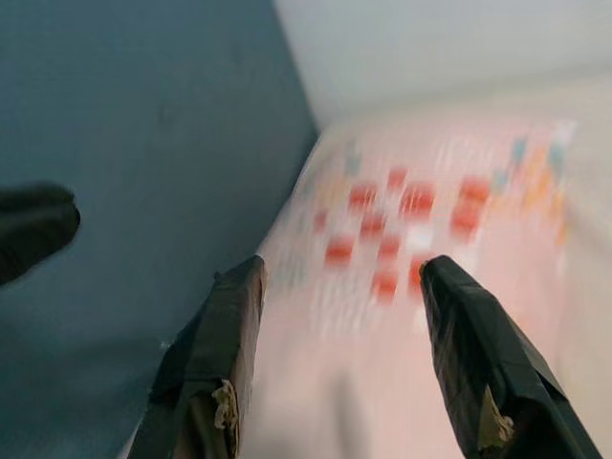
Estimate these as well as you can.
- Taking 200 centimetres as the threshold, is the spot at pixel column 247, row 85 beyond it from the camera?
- No
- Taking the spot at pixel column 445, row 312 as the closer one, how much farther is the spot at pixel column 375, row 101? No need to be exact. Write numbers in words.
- Seventy-seven centimetres
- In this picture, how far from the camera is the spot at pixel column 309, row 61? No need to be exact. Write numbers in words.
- Eighty-four centimetres
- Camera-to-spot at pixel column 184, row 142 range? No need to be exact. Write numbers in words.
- Forty-nine centimetres
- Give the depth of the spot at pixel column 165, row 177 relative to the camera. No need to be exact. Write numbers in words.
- Forty-six centimetres
